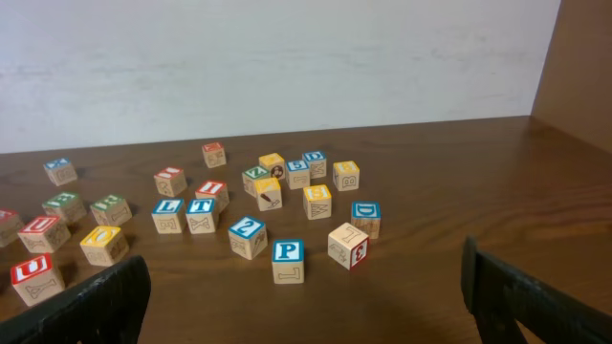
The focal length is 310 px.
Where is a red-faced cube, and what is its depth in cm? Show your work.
Pixel: (347, 239)
Edges: (331, 233), (364, 257)
Span in pixels = √((364 - 331)² + (257 - 233)²) = 41 px
True span ≈ 4.3 cm
Distance from the camera = focal length · true span / span in pixels = 310 · 4.3 / 41 = 32.5 cm
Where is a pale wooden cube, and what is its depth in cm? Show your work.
Pixel: (247, 233)
Edges: (233, 251), (262, 222)
Span in pixels = √((262 - 233)² + (251 - 222)²) = 41 px
True span ≈ 4.6 cm
Distance from the camera = focal length · true span / span in pixels = 310 · 4.6 / 41 = 34.8 cm
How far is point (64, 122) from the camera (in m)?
0.568
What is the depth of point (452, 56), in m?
0.590
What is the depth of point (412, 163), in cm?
49.7
